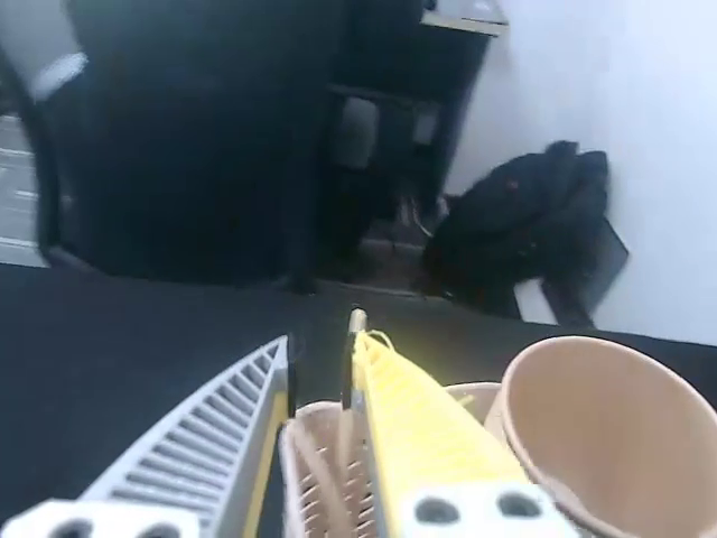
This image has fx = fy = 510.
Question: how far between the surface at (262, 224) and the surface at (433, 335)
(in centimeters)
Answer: 33.2 cm.

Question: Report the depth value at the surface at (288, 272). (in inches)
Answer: 29.9 in.

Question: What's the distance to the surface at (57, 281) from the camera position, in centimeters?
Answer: 43.4 cm.

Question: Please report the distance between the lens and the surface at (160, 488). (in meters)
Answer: 0.080 m.

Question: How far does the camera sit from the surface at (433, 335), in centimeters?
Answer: 46.8 cm.

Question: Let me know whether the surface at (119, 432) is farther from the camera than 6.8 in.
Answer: Yep.

